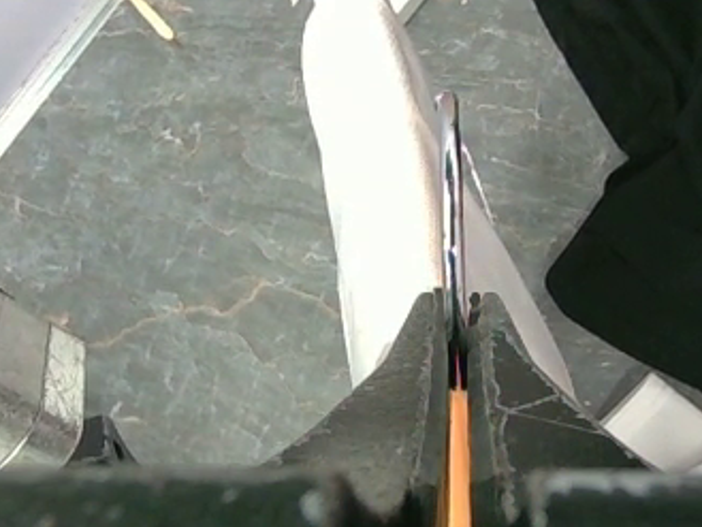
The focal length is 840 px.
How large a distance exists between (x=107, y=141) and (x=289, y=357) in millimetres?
251

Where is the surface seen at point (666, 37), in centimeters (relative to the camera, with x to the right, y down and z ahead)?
(21.8, -15.7, 54.7)

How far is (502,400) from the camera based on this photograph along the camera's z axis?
3.72 inches

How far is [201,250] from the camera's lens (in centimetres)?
64.9

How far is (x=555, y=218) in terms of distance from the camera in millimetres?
564

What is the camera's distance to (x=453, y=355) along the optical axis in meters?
0.115

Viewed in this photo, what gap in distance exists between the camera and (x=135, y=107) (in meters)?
0.710

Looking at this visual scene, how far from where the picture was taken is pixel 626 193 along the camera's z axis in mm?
526

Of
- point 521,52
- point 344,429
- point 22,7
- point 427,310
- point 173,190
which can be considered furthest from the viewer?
point 22,7

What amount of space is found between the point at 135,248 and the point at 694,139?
0.420 meters

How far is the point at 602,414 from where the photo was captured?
51.7cm

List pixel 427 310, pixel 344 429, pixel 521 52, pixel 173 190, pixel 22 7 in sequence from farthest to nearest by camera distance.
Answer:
pixel 22 7
pixel 173 190
pixel 521 52
pixel 427 310
pixel 344 429

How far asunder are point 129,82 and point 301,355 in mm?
291

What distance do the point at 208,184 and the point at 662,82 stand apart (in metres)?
0.349

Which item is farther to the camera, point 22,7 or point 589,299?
point 22,7

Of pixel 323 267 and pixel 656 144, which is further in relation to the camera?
pixel 323 267

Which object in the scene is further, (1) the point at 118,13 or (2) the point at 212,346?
(1) the point at 118,13

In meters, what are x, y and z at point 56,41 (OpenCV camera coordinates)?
(-0.265, -0.203, 0.793)

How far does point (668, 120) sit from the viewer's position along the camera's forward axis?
20.77 inches

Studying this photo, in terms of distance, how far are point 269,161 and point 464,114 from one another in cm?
15.4

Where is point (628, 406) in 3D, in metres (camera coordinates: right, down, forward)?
(0.174, 0.090, 0.507)

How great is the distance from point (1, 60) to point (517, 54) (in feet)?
1.547

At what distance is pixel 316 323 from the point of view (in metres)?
0.600
